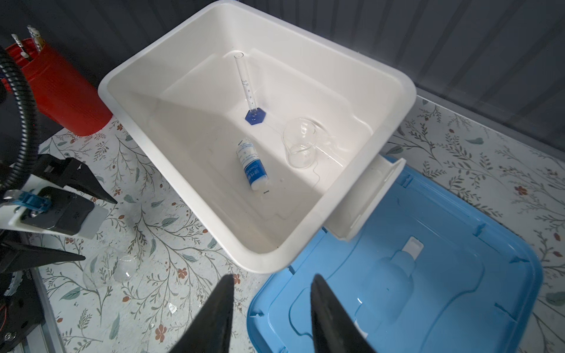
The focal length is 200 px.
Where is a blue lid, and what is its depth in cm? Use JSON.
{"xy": [452, 300], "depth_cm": 25.4}
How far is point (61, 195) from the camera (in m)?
0.208
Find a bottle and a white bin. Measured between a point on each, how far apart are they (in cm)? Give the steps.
Bottle: at (246, 152), depth ≈ 35.7 cm
White bin: at (173, 93), depth ≈ 33.3 cm
Gap across the image ≈ 14.9 cm
Depth gap = 35.7 − 33.3 = 2.4 cm
Distance = √(gap across the image² + depth gap²) = √(14.9² + 2.4²) = 15.1 cm
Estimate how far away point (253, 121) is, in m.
0.417
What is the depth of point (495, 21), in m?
0.299
